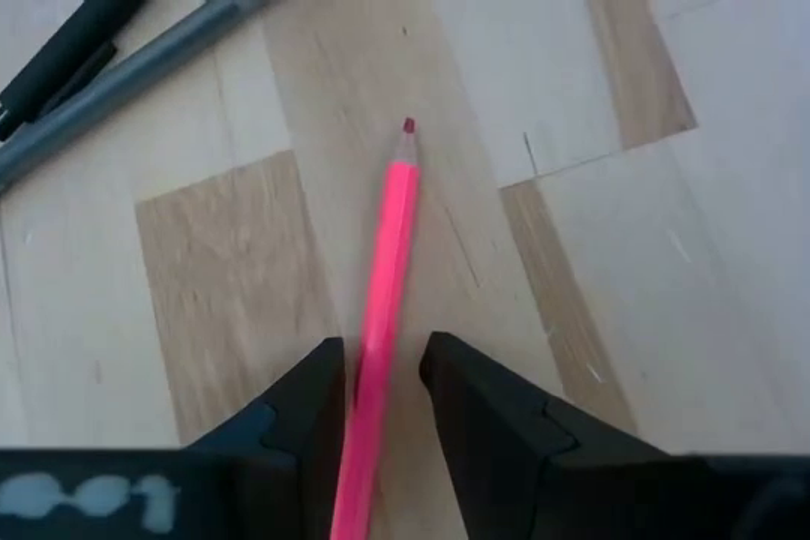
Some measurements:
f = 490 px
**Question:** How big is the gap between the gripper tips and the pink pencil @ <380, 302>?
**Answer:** 2.9 cm

